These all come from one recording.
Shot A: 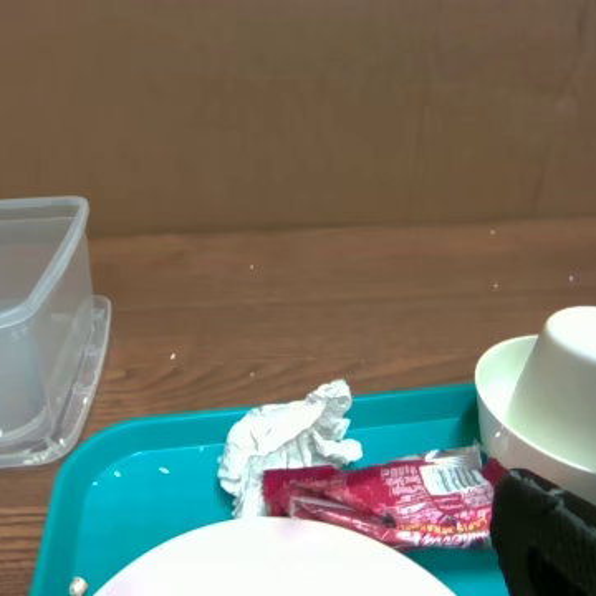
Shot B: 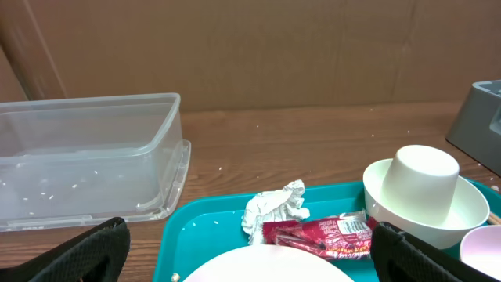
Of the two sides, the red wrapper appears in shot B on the right.
